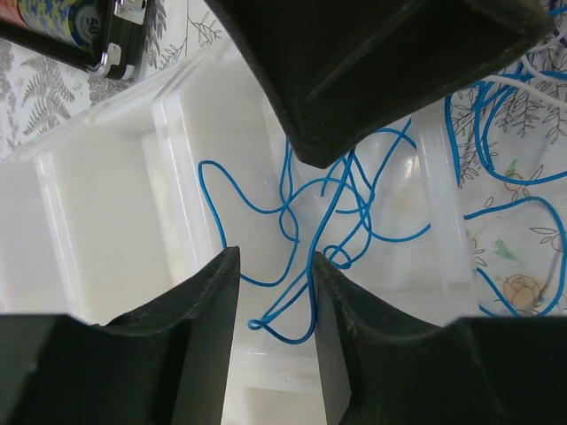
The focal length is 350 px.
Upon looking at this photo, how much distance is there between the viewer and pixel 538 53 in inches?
6.32

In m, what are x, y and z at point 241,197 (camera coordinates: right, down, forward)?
(-0.019, -0.010, 0.193)

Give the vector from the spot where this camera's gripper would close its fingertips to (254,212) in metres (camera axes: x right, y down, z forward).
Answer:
(-0.011, -0.020, 0.053)

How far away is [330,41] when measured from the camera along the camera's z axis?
0.082 metres

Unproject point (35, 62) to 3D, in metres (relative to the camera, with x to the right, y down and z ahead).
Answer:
(-0.249, -0.159, 0.355)

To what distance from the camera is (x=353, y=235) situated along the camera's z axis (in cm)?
21.4

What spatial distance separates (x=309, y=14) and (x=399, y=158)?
13.5 cm

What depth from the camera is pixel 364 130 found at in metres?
0.107

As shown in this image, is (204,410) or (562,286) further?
(562,286)

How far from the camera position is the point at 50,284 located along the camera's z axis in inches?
12.72

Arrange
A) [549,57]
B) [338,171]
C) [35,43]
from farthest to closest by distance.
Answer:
[35,43] → [338,171] → [549,57]

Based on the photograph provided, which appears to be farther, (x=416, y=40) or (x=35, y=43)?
(x=35, y=43)

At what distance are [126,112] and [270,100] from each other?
7.11 inches

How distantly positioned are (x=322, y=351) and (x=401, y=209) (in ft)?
0.383

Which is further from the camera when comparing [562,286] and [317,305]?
[562,286]

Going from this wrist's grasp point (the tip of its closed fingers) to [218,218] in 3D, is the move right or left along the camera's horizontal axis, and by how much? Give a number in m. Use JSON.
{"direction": "left", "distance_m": 0.027}

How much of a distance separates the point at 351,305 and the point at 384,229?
0.128 metres

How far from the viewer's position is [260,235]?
0.669 ft

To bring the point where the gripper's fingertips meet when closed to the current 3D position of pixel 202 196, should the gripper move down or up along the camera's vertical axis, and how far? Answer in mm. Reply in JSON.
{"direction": "up", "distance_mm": 28}

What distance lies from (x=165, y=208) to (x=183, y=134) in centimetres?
13.4

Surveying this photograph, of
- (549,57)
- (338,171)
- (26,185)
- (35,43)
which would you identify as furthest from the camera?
(26,185)

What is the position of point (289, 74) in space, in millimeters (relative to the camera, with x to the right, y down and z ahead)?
(3, -37, 92)

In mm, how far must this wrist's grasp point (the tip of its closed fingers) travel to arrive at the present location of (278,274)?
66

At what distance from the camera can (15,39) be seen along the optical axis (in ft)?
1.026

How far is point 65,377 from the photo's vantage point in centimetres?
3.4

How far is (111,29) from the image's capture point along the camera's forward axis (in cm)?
24.6

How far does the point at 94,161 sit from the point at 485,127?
252 mm
